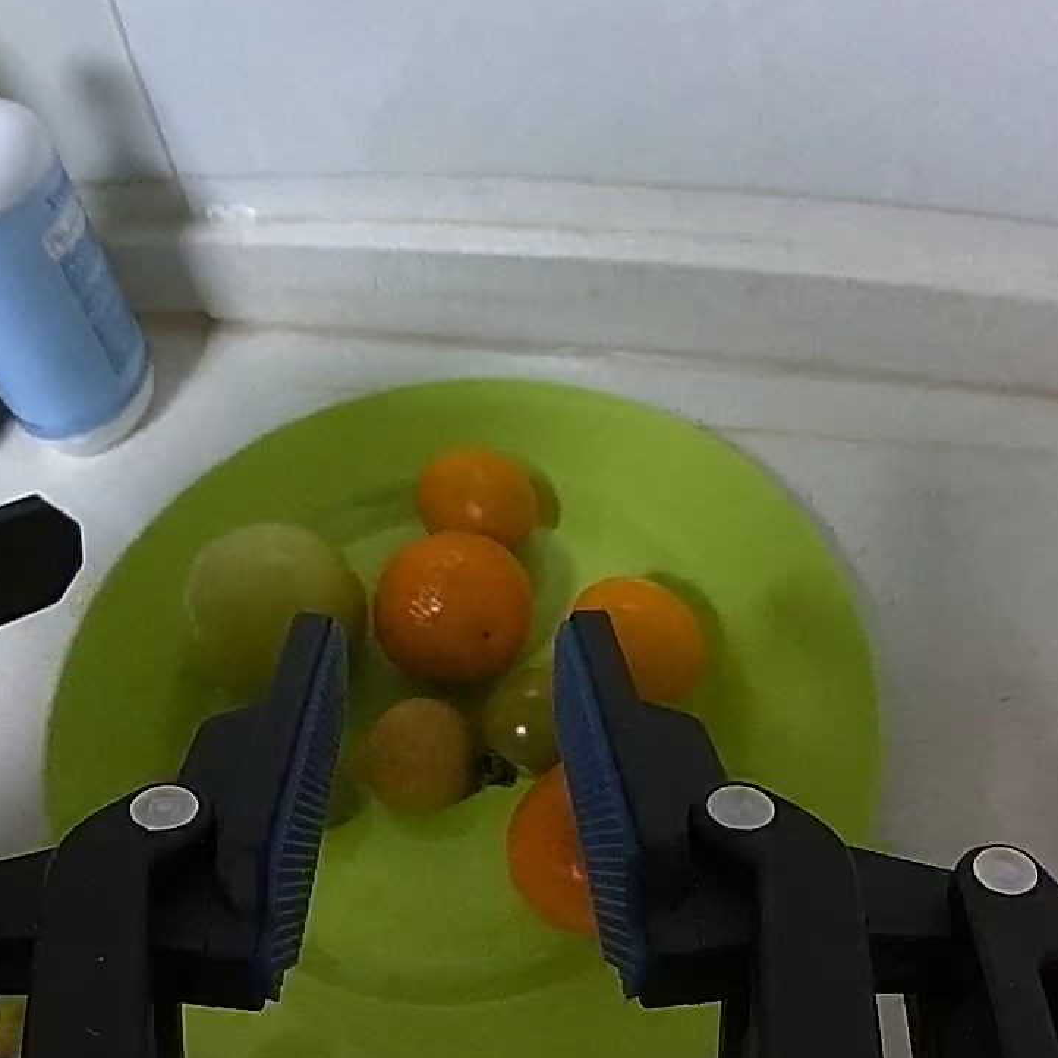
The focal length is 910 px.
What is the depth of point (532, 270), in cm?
30.4
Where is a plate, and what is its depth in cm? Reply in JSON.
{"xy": [431, 1010], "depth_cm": 17.2}
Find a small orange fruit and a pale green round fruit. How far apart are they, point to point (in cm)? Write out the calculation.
Small orange fruit: pixel (454, 600), depth ~ 21.7 cm
Pale green round fruit: pixel (252, 579), depth ~ 22.2 cm
Offset in the image plane ~ 5.1 cm
Depth offset = 22.2 - 21.7 = 0.5 cm
Straight-line distance = sqrt(offset in the image plane**2 + depth offset**2) = sqrt(5.1**2 + 0.5**2) = 5.1 cm
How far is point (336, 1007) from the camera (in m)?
0.173
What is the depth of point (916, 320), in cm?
27.1
